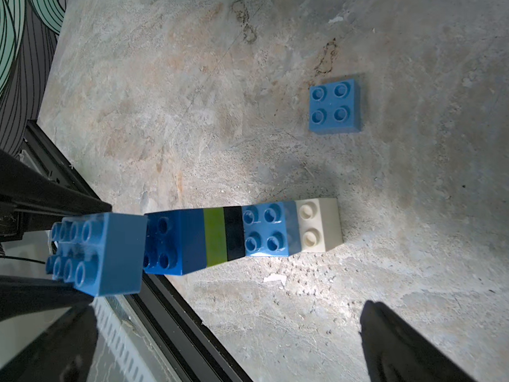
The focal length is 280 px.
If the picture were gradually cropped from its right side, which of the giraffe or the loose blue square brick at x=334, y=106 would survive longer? the giraffe
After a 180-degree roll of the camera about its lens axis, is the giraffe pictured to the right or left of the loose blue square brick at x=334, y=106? right
